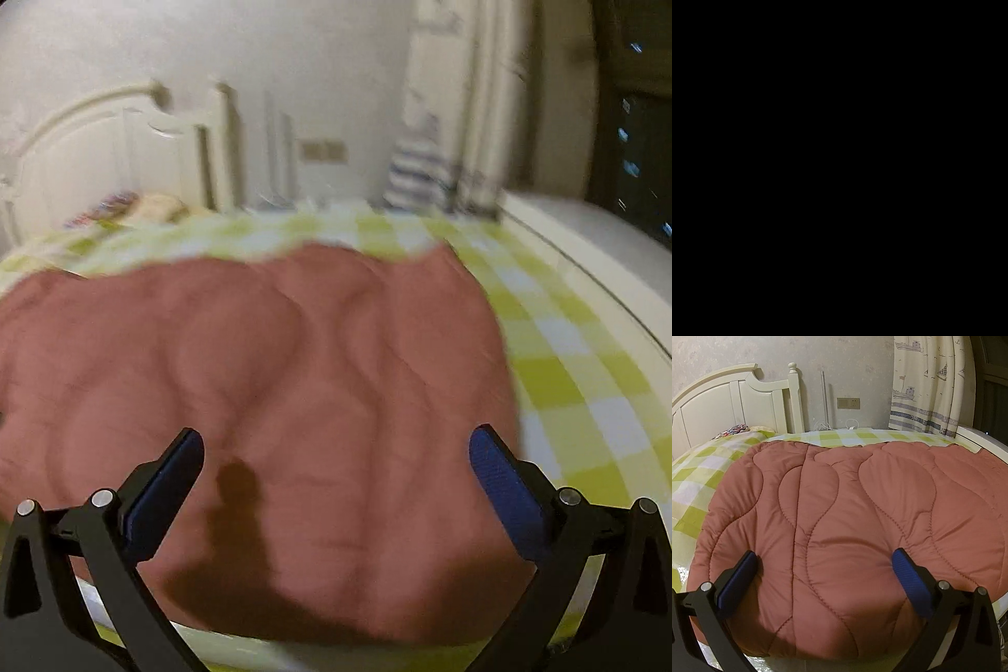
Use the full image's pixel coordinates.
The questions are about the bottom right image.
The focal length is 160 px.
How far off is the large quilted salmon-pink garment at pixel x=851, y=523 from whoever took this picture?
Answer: Depth: 11.8 centimetres.
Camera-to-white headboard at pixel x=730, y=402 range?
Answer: About 83.2 centimetres.
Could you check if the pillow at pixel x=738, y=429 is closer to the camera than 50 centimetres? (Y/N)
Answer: N.
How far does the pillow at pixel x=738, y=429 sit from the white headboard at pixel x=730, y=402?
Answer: Around 35.6 centimetres, point to point.
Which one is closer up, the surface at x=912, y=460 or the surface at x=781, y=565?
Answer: The surface at x=781, y=565 sits closer.
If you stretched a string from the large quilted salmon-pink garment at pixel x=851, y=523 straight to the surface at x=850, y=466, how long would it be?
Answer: roughly 7.1 centimetres
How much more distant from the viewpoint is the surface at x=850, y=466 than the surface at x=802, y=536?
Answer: I'd say 5.4 centimetres.
